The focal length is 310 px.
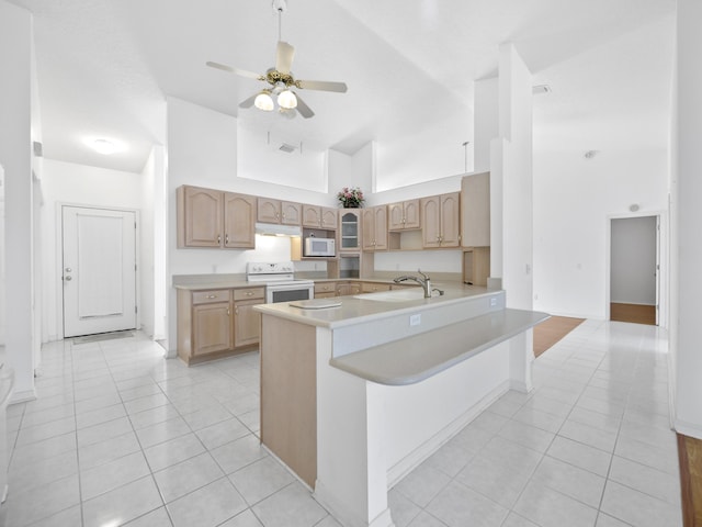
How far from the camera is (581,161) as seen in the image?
635 centimetres

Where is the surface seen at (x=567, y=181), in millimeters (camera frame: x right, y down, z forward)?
(4559, -1720, 6551)

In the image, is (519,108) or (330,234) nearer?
(519,108)

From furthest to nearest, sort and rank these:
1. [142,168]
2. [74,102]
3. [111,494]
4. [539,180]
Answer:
[539,180] > [142,168] > [74,102] > [111,494]

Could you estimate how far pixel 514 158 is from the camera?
3.23m

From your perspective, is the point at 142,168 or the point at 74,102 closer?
the point at 74,102

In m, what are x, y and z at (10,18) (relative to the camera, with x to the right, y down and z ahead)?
(-2.89, -2.08, 2.64)

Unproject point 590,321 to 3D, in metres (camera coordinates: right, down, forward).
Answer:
(4.67, 1.12, 6.07)

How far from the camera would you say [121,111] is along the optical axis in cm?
401

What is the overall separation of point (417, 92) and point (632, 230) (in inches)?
282

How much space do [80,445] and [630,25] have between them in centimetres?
548

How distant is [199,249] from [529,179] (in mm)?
4247

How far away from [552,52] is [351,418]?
391cm

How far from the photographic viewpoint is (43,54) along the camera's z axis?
119 inches

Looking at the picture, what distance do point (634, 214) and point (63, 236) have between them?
10.1 meters

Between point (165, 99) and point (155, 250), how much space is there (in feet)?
7.30

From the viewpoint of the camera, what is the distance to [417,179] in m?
5.42

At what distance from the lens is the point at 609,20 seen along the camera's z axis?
8.82 ft

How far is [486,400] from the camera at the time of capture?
2.66 meters

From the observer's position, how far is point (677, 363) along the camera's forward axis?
2.29 m

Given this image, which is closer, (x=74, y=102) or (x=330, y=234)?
(x=74, y=102)

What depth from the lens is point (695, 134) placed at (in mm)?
2180

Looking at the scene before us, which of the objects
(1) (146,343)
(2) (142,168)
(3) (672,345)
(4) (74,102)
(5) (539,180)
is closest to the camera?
(3) (672,345)
